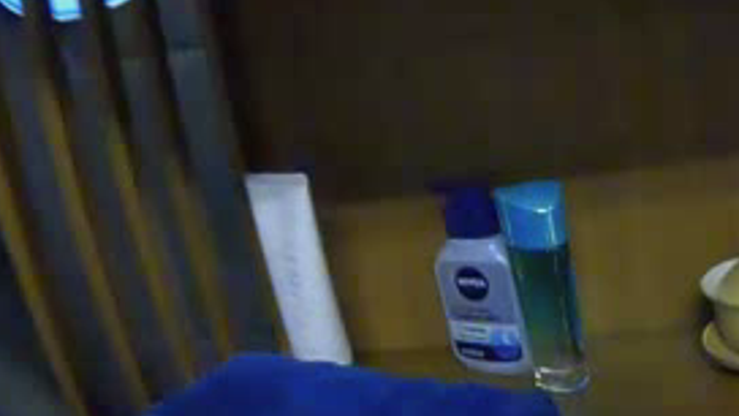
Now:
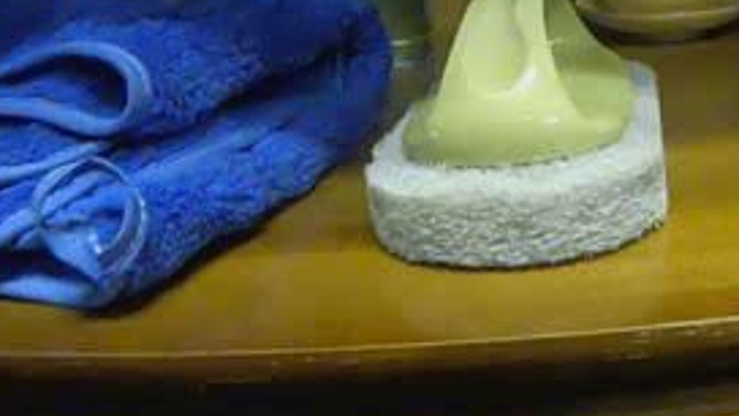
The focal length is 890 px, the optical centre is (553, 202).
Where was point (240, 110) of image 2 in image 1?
out of view
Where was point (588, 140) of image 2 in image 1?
out of view
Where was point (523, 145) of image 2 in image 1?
out of view
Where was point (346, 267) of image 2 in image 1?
out of view
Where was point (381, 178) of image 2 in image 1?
out of view
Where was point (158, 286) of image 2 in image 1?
out of view
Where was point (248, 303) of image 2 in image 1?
out of view
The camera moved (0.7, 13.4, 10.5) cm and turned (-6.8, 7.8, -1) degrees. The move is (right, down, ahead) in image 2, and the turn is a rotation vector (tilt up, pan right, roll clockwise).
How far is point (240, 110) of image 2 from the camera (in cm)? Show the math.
Match in image 1: out of view, so can't triangulate
Estimated depth ≈ 24.8 cm
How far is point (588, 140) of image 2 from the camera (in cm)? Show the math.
Match in image 1: out of view, so can't triangulate
Estimated depth ≈ 19.9 cm
